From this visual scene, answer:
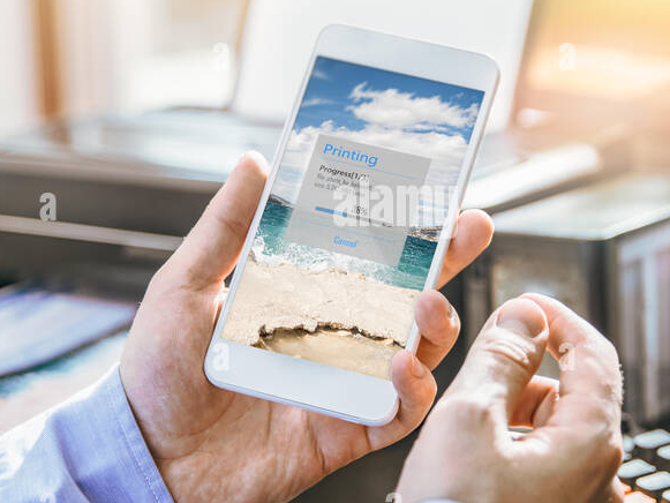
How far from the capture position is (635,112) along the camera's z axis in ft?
3.60

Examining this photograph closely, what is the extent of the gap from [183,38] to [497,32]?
33.6 inches

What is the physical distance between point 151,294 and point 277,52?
0.43 m

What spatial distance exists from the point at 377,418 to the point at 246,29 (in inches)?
23.1

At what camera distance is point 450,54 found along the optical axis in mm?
629

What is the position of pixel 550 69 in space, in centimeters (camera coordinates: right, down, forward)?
(23, -19, 128)

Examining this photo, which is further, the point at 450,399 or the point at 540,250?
the point at 540,250

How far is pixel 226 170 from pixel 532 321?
0.41m

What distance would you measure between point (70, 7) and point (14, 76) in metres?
0.16

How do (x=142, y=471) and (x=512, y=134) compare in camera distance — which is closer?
(x=142, y=471)

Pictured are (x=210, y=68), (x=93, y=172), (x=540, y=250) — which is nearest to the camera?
(x=540, y=250)

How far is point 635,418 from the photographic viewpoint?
81cm

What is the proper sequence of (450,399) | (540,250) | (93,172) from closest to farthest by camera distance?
(450,399) < (540,250) < (93,172)

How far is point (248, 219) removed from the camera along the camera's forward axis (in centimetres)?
64

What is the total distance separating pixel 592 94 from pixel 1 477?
2.34 ft

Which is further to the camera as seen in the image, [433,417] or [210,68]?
[210,68]

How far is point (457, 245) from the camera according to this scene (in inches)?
24.2

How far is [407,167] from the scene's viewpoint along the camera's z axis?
61 centimetres

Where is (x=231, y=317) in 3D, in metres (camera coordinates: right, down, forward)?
(-0.05, 0.03, 0.63)

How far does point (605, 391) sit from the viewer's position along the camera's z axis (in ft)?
1.65

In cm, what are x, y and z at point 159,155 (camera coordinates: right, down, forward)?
(-13, -7, 95)

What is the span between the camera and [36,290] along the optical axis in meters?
0.99

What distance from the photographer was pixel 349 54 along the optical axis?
0.65 m
